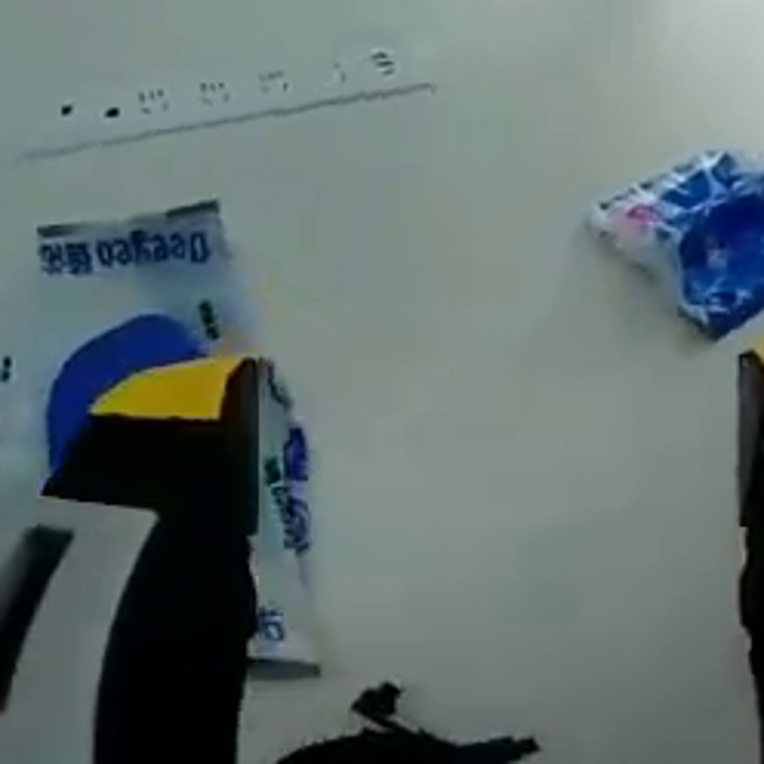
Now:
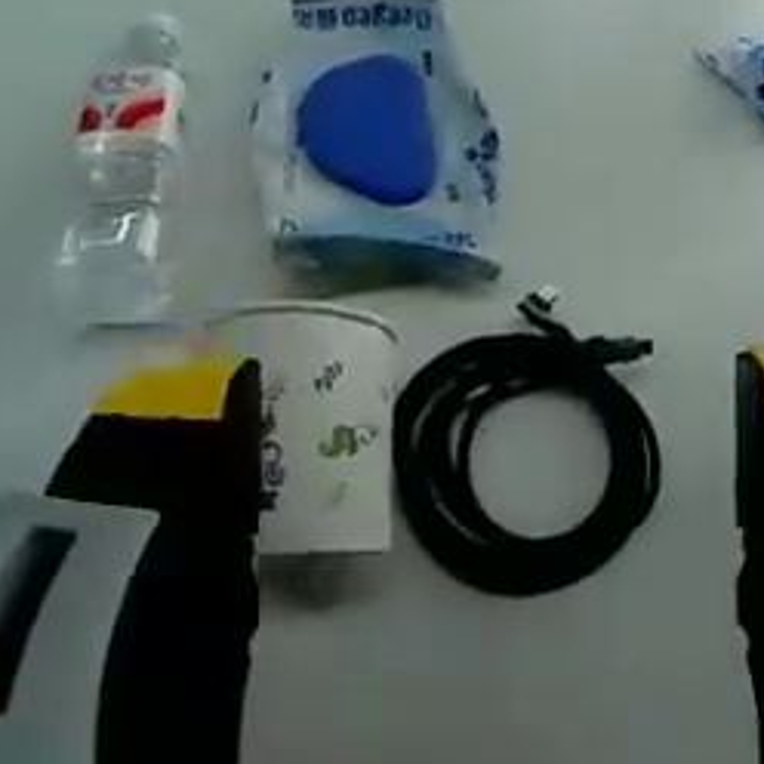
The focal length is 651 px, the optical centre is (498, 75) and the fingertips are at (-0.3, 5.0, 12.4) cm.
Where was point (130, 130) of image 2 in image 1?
out of view
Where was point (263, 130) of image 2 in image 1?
[2, 462]
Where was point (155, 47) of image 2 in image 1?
out of view
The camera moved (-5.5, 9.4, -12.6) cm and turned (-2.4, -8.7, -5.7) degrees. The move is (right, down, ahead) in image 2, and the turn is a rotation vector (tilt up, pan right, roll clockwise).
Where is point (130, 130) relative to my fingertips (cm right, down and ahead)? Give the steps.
In image 1: out of view, so can't triangulate
Depth by eye ≈ 24.8 cm
Right of the camera ≈ -15.9 cm
Down from the camera ≈ 2.4 cm
Offset = (right, down, depth) - fingertips = (-15.9, 2.4, 24.8) - (-0.3, 5.0, 12.4) = (-15.6, -2.6, 12.4) cm
Between the fingers? no
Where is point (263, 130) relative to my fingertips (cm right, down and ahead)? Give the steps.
In image 1: (2, 462)
Lens distortion: too large to triangulate
Depth by eye ≈ 32.2 cm
Right of the camera ≈ -12.2 cm
Down from the camera ≈ 2.9 cm
Offset = (right, down, depth) - fingertips = (-12.2, 2.9, 32.2) - (-0.3, 5.0, 12.4) = (-11.9, -2.1, 19.8) cm
Between the fingers? no
